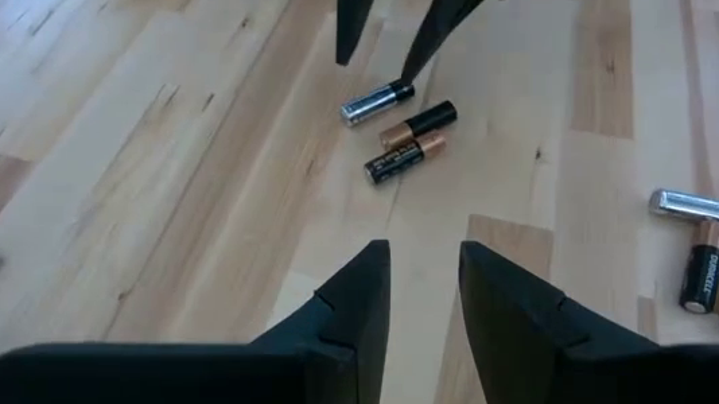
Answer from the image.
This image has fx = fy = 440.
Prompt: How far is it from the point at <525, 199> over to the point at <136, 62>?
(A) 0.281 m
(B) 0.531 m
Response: A

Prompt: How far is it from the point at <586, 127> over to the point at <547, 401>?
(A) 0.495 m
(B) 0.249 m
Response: B

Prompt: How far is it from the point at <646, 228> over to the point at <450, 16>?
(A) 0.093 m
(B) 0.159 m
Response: B

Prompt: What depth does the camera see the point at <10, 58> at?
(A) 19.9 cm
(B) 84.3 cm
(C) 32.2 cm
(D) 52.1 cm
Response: C

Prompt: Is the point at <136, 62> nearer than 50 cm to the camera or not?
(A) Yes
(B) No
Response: A

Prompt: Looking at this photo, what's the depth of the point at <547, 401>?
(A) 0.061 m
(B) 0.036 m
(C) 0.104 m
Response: A

